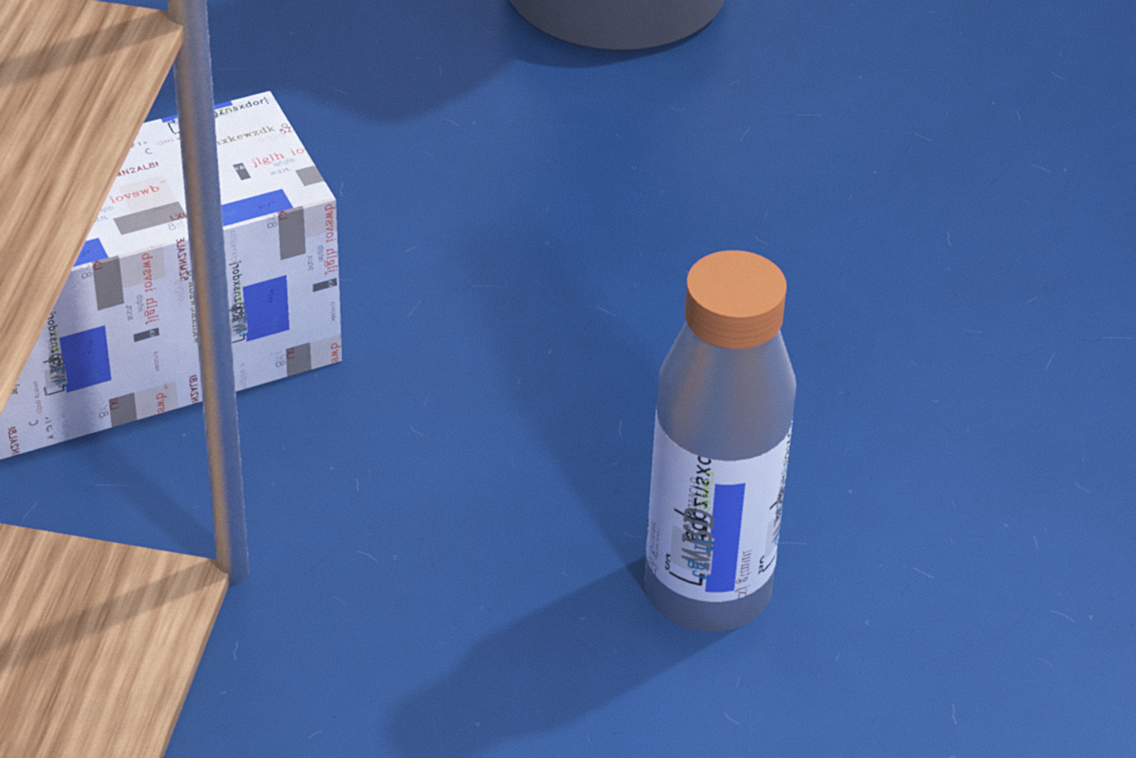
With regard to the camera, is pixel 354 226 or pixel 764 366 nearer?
pixel 764 366

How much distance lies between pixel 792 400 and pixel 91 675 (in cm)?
24.0

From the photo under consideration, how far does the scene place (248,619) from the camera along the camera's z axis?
36.39 inches

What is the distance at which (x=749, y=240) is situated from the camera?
1.067 meters

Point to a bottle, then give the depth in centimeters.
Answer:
[721, 447], 86.6 centimeters

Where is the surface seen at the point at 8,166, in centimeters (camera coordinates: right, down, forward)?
(-14.5, -5.5, 72.9)

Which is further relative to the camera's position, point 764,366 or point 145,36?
point 764,366

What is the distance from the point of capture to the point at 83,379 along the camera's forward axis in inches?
37.97

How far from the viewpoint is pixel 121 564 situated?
3.062 feet

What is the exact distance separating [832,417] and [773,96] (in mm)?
183

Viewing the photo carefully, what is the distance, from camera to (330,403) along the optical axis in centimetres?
99.8

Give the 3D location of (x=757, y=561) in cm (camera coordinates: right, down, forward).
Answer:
(6.1, 5.9, 90.9)

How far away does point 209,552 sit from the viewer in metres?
0.945

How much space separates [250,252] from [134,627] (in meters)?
0.136

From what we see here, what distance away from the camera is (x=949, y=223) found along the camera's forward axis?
107.8 centimetres

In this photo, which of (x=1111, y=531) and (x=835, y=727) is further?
(x=1111, y=531)

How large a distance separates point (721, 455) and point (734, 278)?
5.8 cm

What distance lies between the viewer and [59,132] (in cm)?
73.9
